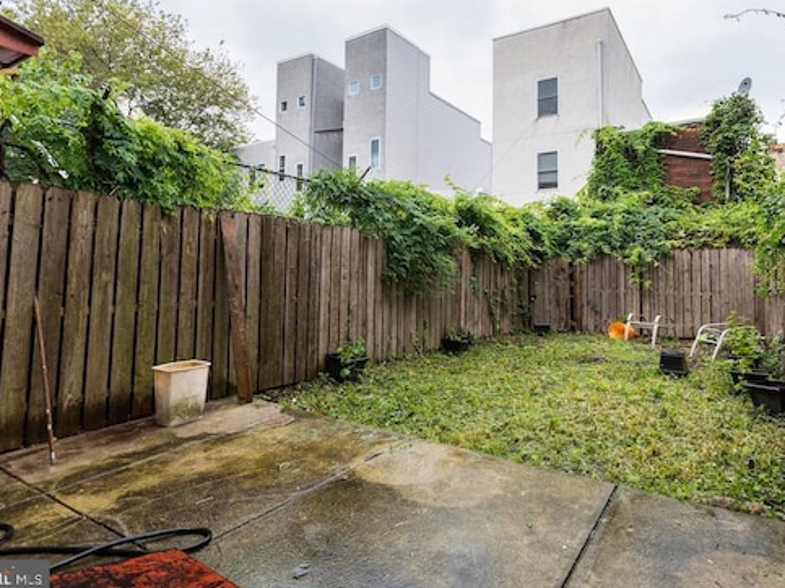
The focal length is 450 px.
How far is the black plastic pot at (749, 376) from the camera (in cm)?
419.9
